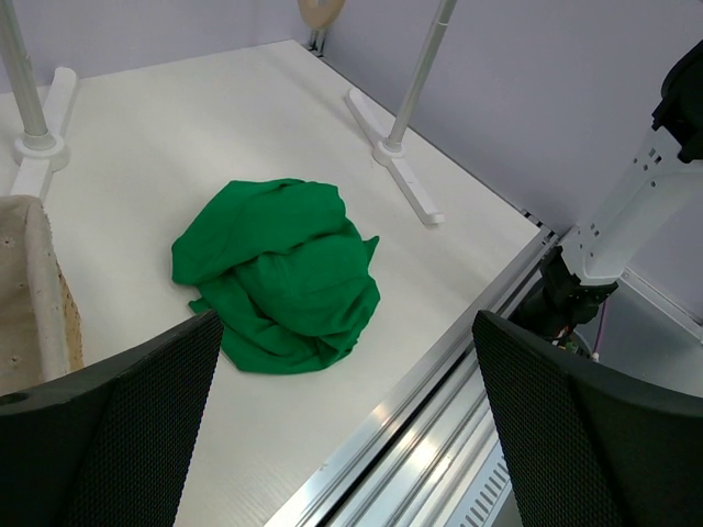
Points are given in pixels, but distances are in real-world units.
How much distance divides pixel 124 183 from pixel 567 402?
0.637 m

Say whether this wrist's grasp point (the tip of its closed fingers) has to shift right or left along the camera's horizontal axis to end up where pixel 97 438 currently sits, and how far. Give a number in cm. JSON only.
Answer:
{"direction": "left", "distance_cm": 4.4}

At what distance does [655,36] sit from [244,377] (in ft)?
2.489

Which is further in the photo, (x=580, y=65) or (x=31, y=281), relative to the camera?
(x=580, y=65)

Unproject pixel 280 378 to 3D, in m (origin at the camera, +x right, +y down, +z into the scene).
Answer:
(-0.082, 0.126, 0.486)

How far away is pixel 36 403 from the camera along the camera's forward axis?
7.1cm

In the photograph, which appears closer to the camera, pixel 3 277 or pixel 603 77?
pixel 3 277

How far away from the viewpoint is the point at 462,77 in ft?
2.807

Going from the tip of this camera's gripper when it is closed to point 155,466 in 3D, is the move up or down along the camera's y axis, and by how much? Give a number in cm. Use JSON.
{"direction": "down", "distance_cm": 2.7}

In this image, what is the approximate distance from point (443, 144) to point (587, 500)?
94.7cm

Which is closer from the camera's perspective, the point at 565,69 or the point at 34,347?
the point at 34,347

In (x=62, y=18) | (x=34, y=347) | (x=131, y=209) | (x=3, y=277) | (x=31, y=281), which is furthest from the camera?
(x=62, y=18)

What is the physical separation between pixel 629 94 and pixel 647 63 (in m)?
0.049

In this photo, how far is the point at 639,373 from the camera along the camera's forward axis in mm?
652

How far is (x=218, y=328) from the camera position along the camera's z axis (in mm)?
147

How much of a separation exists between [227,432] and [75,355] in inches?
6.39

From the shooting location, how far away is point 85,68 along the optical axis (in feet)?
2.255

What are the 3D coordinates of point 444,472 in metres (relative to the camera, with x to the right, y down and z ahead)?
(0.101, 0.227, 0.471)

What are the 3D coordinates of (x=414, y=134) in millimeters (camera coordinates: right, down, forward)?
(127, -275, 884)

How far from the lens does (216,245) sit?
52.1cm

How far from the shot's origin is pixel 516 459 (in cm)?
11.2

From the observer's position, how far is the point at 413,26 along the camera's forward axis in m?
0.874

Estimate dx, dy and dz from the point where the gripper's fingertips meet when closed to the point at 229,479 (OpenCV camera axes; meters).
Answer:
(-0.118, 0.186, 0.262)

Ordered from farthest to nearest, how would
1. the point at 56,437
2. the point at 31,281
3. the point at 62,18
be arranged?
1. the point at 62,18
2. the point at 31,281
3. the point at 56,437

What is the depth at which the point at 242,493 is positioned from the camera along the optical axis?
40.7 cm

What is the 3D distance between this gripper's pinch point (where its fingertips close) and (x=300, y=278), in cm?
33.7

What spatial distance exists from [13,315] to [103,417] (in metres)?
0.426
